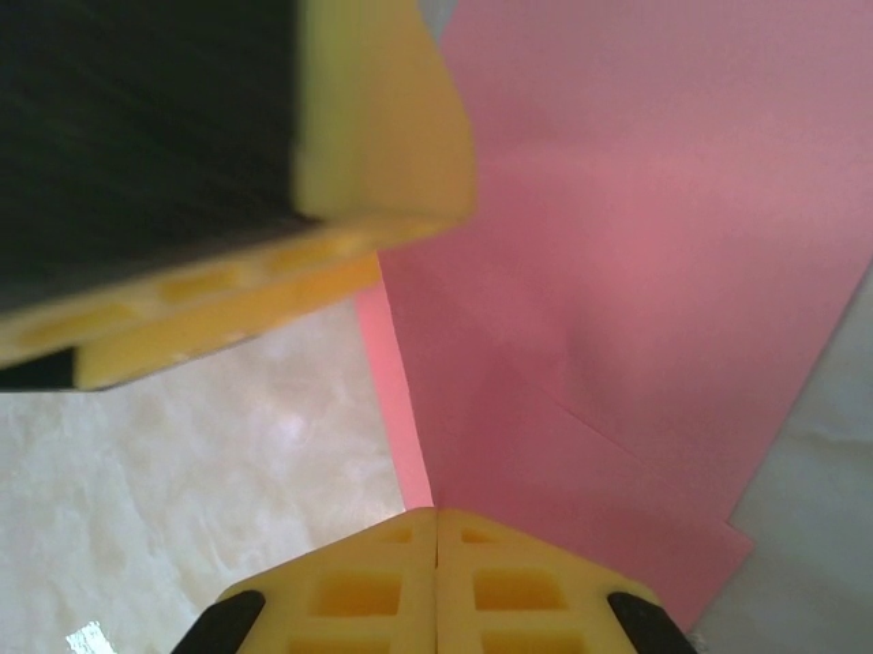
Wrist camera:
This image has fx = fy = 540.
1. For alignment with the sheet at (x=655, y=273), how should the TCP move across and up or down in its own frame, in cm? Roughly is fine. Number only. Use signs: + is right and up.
4, 4
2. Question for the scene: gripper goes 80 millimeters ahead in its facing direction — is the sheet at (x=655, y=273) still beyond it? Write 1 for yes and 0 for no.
0
